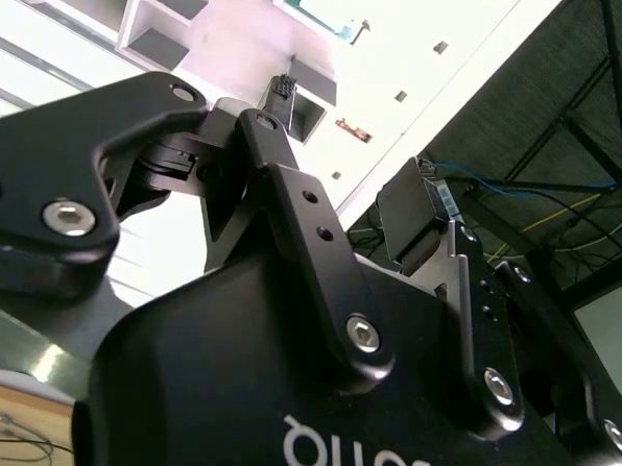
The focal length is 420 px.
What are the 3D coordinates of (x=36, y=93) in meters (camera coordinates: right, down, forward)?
(-0.197, -0.100, 0.294)

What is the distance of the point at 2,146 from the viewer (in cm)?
6.6

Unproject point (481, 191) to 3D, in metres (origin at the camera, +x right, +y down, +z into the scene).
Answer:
(0.531, -0.130, 1.282)

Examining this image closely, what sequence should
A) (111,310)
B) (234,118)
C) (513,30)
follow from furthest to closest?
(513,30) > (234,118) > (111,310)

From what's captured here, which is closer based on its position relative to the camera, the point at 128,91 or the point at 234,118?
the point at 128,91

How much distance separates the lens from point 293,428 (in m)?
0.061

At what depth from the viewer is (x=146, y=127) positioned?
89 mm

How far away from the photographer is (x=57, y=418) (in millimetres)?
913

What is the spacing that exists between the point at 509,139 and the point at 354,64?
1.051m

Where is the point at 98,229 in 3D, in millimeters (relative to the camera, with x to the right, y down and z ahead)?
(-33, 0, 63)

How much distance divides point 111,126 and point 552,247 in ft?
5.313

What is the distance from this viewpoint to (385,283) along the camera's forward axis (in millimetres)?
96

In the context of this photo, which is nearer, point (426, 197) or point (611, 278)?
point (426, 197)

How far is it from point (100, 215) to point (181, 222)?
32.1cm

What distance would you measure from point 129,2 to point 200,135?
163 mm

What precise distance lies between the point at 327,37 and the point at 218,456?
0.830 ft

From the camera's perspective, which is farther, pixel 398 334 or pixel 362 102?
pixel 362 102

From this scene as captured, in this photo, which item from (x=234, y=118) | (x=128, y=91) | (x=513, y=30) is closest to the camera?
(x=128, y=91)

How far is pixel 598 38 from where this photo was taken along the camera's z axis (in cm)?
98.1

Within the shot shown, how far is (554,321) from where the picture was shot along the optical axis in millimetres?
119

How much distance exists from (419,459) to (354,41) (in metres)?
0.242

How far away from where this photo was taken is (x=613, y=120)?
3.649ft

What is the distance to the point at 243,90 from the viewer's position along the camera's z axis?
0.948 feet
